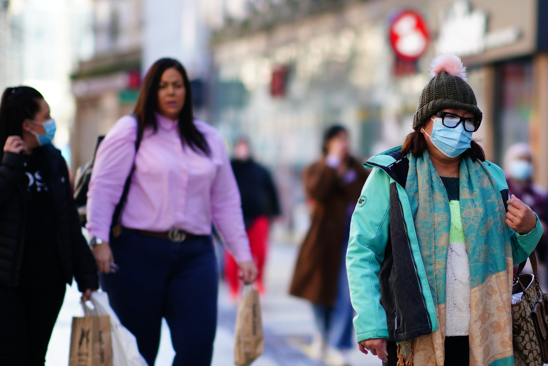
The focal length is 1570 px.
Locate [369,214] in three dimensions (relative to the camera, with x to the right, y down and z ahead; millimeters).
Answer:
(310, 102, 5138)

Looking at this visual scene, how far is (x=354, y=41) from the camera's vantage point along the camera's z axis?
31.8 m

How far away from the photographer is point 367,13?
101 feet

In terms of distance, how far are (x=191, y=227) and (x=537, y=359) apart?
8.30 ft

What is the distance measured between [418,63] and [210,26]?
2152 cm

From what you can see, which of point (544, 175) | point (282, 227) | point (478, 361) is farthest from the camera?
point (282, 227)

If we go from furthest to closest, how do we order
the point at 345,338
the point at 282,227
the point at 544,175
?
the point at 282,227 → the point at 544,175 → the point at 345,338

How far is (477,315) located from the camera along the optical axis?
5119 mm

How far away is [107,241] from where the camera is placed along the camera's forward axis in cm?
732

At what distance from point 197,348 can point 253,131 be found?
3573 centimetres

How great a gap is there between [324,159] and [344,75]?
2003 cm

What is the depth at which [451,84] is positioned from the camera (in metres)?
5.23

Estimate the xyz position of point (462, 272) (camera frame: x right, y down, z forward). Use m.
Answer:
(0.62, 0.29, 5.15)

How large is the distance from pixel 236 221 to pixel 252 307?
1.48 ft

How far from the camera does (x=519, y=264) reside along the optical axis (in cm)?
531

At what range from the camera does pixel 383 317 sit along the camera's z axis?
5065 mm

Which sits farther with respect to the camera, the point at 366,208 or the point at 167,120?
the point at 167,120

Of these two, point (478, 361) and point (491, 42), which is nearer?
point (478, 361)

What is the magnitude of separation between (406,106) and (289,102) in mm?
10588

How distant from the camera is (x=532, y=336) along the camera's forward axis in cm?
525

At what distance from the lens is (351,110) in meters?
32.3

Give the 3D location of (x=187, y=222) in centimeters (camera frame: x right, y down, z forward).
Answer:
(-40, 18, 736)

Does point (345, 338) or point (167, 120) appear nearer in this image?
point (167, 120)
